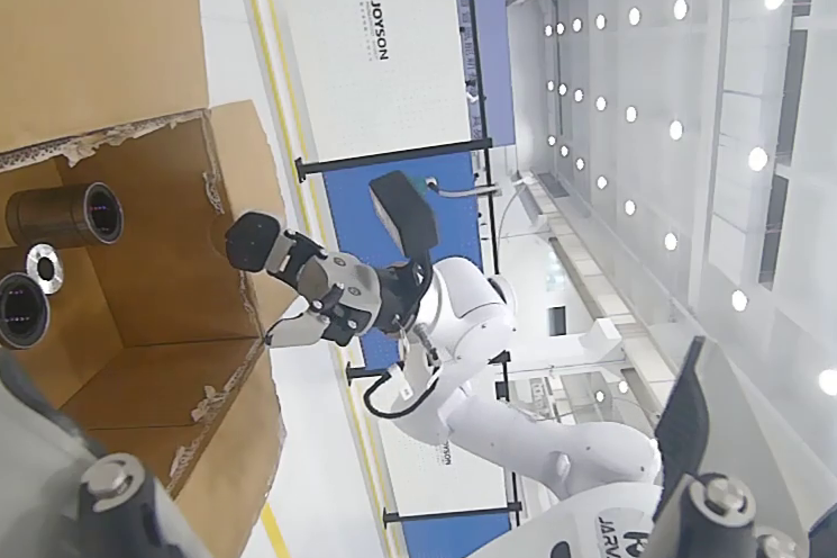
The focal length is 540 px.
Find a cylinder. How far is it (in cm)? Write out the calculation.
Position in the image: (65, 216)
Opposite edges: (61, 186), (67, 247)
Span in pixels = sqrt((67 - 61)^2 + (247 - 186)^2) = 61 px
True span: about 4.8 cm
Distance = focal length * true span / span in pixels = 540 * 4.8 / 61 = 42.5 cm
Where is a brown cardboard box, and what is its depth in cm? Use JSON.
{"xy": [36, 18], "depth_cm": 24.5}
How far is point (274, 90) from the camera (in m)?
2.80
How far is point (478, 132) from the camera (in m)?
2.95
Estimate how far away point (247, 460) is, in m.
0.49
